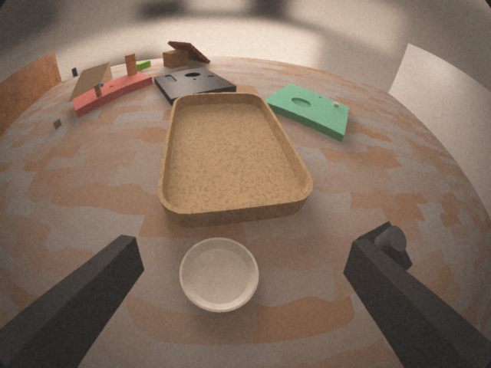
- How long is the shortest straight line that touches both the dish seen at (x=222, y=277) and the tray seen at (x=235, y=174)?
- 2 centimeters
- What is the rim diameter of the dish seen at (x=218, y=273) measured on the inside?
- 6 centimeters
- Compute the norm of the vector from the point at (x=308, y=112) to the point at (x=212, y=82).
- 23 centimeters
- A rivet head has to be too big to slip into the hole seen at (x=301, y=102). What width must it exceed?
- 5 centimeters
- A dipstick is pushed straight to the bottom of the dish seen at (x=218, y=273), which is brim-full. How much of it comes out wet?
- 1 centimeter
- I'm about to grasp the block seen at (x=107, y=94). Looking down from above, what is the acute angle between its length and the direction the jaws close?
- 50°
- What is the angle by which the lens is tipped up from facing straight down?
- 41°
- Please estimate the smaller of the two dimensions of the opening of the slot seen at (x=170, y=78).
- 2 centimeters
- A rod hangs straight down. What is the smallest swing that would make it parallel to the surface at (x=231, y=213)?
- 1°
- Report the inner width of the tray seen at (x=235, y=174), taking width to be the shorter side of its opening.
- 15 centimeters
